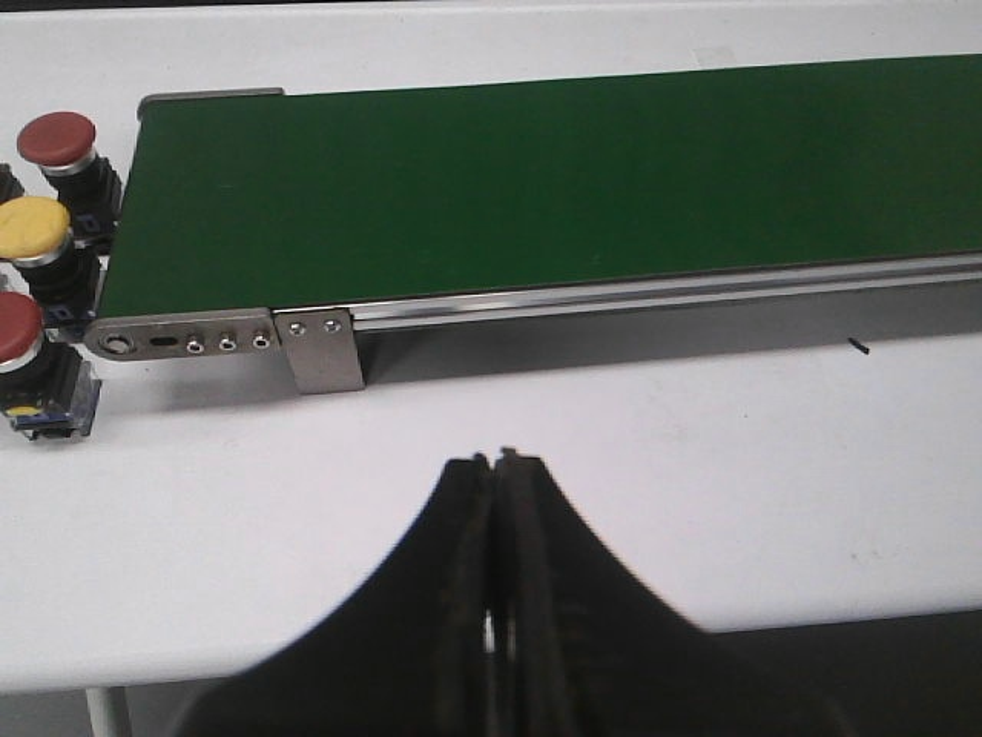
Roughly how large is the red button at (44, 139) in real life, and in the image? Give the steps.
True size: about 3.8 cm
Opposite edges: (17, 139), (94, 139)
Size in the image = 94 - 17 = 77 px
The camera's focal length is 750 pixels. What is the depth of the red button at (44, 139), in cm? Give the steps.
Distance = focal length * true size / size in the image = 750 * 3.8 / 77 = 37.0 cm
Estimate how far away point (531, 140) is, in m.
0.408
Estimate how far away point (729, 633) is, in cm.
34.0
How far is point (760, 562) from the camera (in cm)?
34.8
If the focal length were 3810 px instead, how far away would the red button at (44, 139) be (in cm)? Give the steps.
Distance = focal length * true size / size in the image = 3810 * 3.8 / 77 = 188.0 cm
